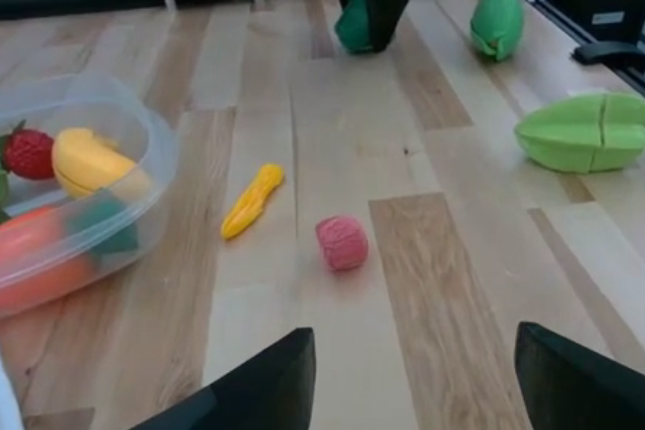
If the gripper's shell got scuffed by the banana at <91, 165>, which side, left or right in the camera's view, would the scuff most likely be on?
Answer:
Left
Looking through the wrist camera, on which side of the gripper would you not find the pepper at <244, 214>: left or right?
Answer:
Right
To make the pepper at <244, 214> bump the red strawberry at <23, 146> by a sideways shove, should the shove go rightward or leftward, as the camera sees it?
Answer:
Leftward
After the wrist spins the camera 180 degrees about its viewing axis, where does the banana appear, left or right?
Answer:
Right
